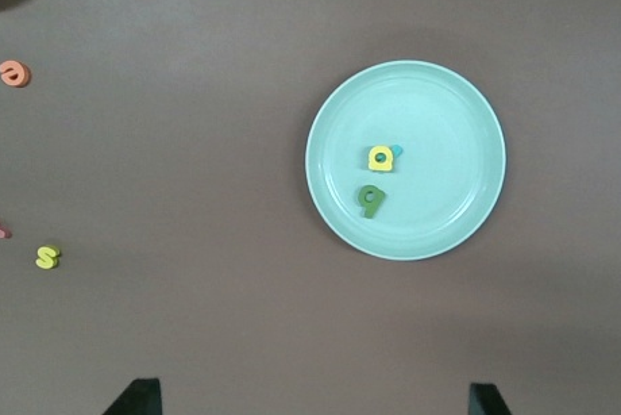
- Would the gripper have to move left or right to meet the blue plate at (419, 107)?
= right
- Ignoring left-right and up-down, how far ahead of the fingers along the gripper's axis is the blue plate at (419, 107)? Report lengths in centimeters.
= 37.9
